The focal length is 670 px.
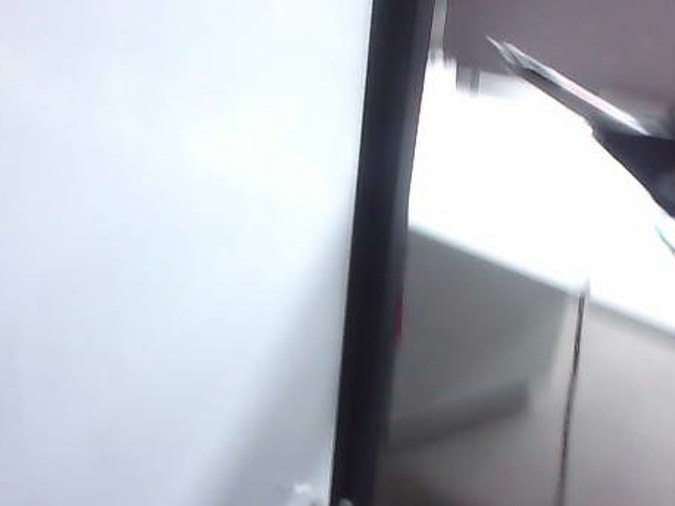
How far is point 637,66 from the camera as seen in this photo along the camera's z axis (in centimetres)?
133.3

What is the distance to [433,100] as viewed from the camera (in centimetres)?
141.7

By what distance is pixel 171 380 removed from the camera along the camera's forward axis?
298 millimetres

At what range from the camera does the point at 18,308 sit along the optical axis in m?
0.225

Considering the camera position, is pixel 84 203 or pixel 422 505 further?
pixel 422 505

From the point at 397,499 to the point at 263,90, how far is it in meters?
1.328

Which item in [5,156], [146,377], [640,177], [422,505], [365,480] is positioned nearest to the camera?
[5,156]

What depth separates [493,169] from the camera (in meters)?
1.072

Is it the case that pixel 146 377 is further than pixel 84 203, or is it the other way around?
pixel 146 377

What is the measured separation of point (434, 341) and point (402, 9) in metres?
1.126

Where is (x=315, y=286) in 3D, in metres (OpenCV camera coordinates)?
(-0.012, 0.019, 0.376)

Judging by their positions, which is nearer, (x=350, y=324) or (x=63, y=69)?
(x=63, y=69)

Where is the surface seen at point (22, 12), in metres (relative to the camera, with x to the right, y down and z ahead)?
(-0.088, -0.067, 0.196)

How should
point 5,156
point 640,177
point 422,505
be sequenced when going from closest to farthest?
point 5,156 → point 640,177 → point 422,505

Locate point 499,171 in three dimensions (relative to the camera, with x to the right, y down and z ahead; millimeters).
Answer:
(264, -134, 1073)

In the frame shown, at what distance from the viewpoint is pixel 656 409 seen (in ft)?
5.082

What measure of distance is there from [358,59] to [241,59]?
3.38 inches

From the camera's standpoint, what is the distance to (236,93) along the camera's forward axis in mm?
275

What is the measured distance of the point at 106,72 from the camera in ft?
0.734

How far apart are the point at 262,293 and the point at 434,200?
645 mm

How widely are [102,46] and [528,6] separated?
1393 millimetres

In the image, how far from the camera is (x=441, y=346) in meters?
1.396

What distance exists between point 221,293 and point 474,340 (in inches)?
43.27
